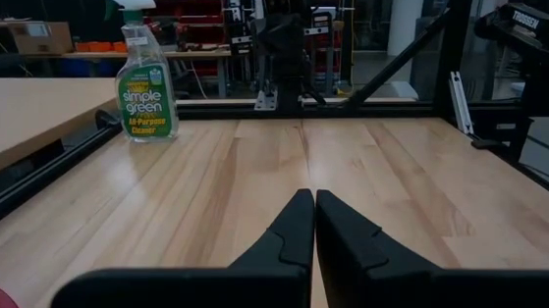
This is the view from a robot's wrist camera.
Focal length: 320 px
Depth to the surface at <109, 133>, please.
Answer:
69.9 cm.
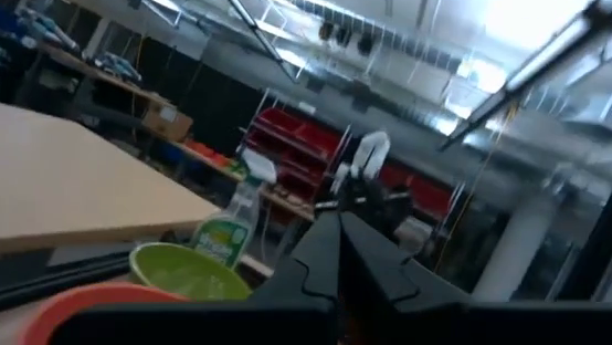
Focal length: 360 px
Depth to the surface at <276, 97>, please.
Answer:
512.0 cm.
